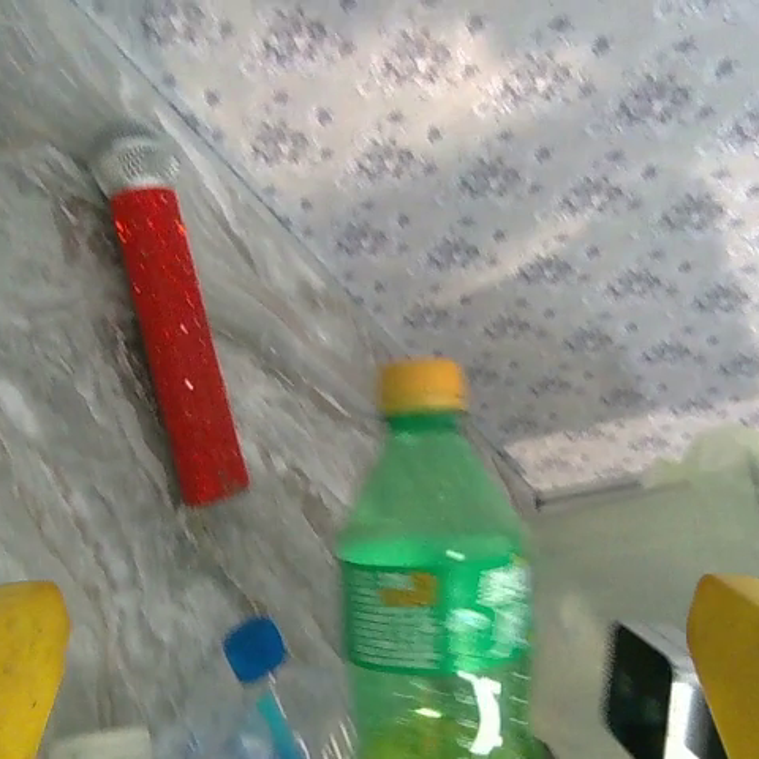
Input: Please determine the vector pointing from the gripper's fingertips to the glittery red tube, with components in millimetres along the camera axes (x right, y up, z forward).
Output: -100, 31, 259
